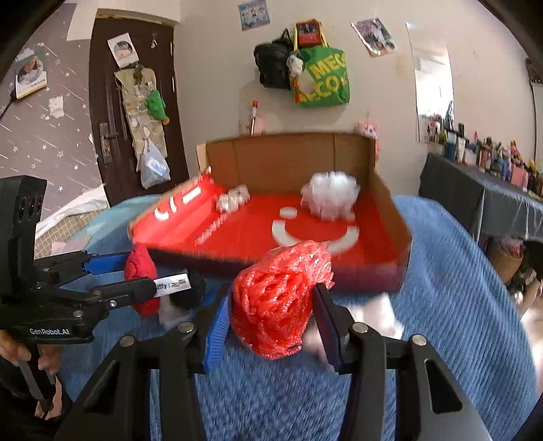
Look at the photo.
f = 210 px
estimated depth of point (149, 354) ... 0.060 m
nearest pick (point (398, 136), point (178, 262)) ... Point (178, 262)
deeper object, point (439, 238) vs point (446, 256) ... Point (439, 238)
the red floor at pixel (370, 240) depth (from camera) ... 0.266 m
